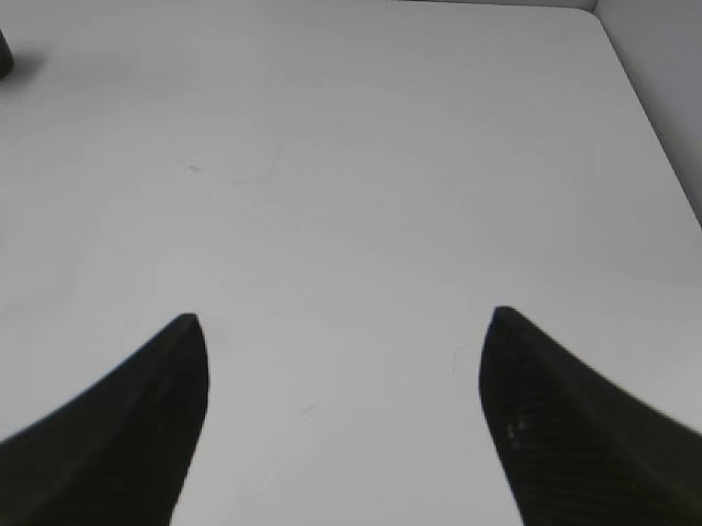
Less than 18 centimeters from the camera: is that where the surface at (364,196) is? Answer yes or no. no
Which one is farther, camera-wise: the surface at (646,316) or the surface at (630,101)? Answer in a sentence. In this photo, of the surface at (646,316) and the surface at (630,101), the more distant one is the surface at (630,101).
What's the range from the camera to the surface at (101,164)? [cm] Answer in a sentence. The camera sees the surface at (101,164) at a depth of 44.0 centimeters.
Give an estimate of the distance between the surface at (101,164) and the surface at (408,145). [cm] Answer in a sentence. A string stretched from the surface at (101,164) to the surface at (408,145) would measure 25.5 centimeters.
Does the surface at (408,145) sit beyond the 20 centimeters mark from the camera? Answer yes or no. yes
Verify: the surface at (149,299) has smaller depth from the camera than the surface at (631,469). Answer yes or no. no
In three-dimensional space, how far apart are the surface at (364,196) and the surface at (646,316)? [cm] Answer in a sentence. The real-world distance between the surface at (364,196) and the surface at (646,316) is approximately 21.7 centimeters.
